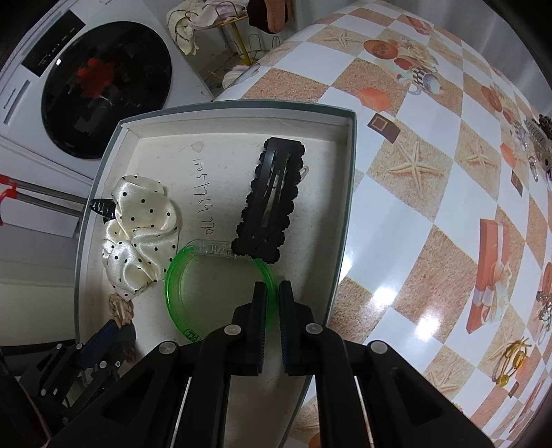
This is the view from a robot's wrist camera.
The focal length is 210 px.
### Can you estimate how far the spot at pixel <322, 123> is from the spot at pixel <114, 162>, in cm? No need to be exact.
About 19 centimetres, straight-line.

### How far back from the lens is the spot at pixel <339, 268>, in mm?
Looks like 97 millimetres.

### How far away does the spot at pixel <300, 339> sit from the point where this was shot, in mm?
It's roughly 72 millimetres from the lens.

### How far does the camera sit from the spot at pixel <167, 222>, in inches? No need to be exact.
Roughly 5 inches.

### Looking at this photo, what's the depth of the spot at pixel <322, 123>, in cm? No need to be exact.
Roughly 12 centimetres from the viewpoint.

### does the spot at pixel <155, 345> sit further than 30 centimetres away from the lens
no

